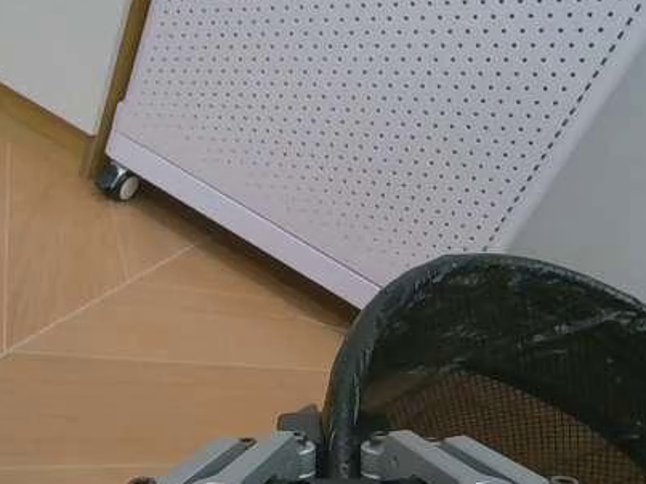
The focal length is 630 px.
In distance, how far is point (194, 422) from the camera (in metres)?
0.62

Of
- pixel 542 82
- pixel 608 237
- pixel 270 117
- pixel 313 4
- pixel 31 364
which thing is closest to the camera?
pixel 31 364

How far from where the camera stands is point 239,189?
0.85 meters

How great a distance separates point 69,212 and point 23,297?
0.20m

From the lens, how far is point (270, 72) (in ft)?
2.58

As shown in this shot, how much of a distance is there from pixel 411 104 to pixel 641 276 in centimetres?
67.6

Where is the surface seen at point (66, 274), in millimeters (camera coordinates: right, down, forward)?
(-304, 39, 735)

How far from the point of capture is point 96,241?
2.699 ft

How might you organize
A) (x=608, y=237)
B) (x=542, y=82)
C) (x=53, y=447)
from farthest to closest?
(x=608, y=237) > (x=542, y=82) > (x=53, y=447)

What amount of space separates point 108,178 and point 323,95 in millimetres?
345

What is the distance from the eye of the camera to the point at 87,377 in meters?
0.61

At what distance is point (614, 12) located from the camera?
642mm

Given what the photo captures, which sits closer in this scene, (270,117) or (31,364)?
(31,364)

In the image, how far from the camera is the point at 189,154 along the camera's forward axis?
862mm

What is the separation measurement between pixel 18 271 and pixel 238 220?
287 millimetres

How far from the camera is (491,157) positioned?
0.72 metres

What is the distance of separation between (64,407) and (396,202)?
0.44m

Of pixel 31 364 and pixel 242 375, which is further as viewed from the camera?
pixel 242 375

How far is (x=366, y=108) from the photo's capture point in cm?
75.7

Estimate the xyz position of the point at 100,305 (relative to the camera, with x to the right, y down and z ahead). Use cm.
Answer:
(-25.7, 7.3, 71.5)

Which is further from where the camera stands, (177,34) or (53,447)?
(177,34)

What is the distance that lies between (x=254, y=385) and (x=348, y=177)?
278 millimetres

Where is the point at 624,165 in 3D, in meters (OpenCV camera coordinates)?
(0.522, -0.131, 1.122)
